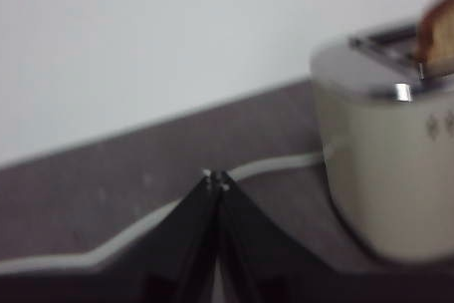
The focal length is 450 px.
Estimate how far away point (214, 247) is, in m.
0.119
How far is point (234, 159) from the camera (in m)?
0.628
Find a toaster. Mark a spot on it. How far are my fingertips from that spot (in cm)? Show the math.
Where the fingertips would meet: at (216, 187), depth ≈ 13.3 cm
Toaster: at (424, 143), depth ≈ 32.6 cm
Forward = object depth - fingertip depth = 32.6 - 13.3 = 19.3 cm
Right of the fingertips ≈ 15.0 cm
Down from the fingertips ≈ 0.7 cm
Total distance = √(forward² + right² + down²) = √(19.3² + 15.0² + 0.7²) = 24.5 cm
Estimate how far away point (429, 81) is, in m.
0.315
